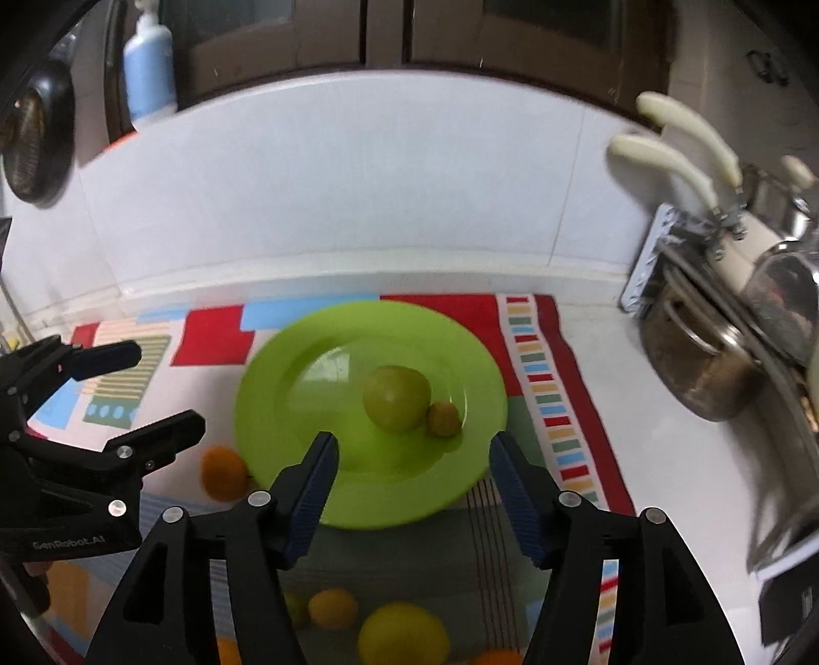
Would the orange at pixel x=223, y=474 overhang the gripper more than the round lime-green plate at pixel x=300, y=389 does?
=> no
If a scanner moves across this frame left to right, which of the large green fruit at pixel x=396, y=396 or the orange at pixel x=223, y=474 gets scanned earlier?
=> the orange
If the large green fruit at pixel x=396, y=396 drifted to the left in the image and the orange at pixel x=223, y=474 didn't move, would the two get closer horizontally?
=> yes
